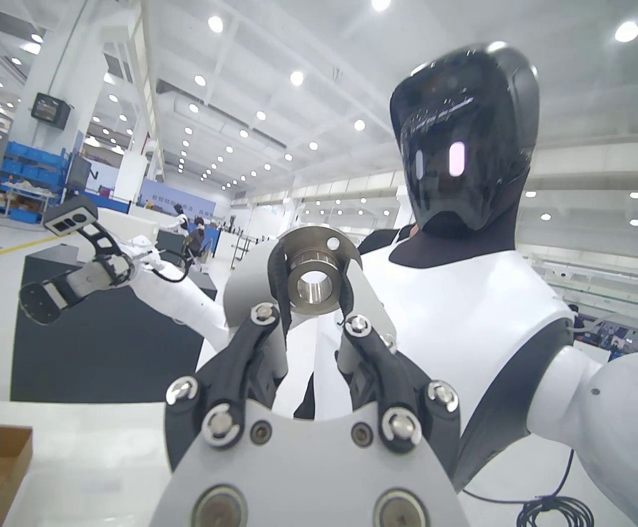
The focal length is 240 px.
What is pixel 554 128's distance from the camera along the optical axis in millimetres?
3856

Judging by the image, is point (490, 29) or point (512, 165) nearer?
point (512, 165)

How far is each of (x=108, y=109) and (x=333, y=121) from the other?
19.125 ft

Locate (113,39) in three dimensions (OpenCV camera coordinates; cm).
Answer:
(-353.2, -405.8, 377.4)

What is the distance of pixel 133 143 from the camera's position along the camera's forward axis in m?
6.064

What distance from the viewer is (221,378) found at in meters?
0.070

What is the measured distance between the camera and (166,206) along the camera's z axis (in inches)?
263.71

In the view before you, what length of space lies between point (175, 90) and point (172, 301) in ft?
26.401

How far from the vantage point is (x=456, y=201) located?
304 millimetres

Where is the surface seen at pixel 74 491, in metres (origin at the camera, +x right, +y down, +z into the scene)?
(-0.405, 0.385, 0.346)

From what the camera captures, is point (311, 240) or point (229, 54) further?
point (229, 54)

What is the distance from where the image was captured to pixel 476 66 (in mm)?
229

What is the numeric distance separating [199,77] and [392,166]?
522.4 cm

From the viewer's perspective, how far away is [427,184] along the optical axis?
323 mm

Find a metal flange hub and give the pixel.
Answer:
[310, 286]

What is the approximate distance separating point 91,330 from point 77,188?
5807mm

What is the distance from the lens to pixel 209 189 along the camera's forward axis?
7.585 m

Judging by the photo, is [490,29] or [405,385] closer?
[405,385]
